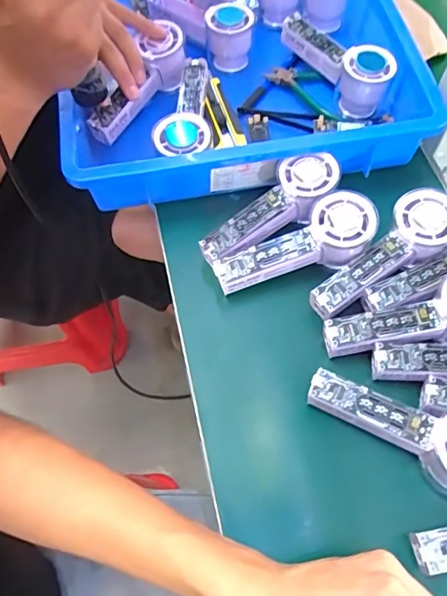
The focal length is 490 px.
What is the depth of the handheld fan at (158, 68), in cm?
54.1
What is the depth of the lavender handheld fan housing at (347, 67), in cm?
55.0
